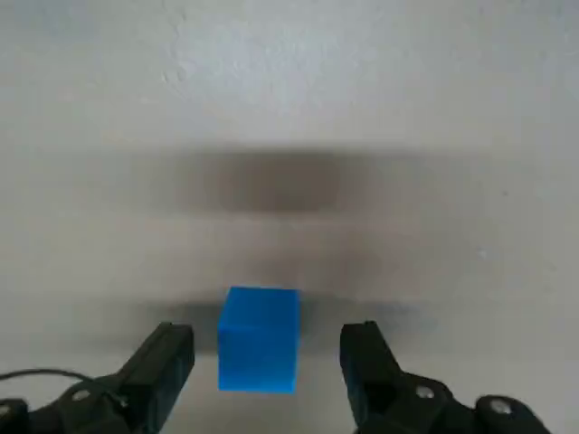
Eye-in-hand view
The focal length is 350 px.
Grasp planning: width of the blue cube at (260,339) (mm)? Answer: 33 mm
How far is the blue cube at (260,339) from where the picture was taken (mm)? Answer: 144 mm
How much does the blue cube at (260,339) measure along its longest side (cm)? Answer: 4.7 cm
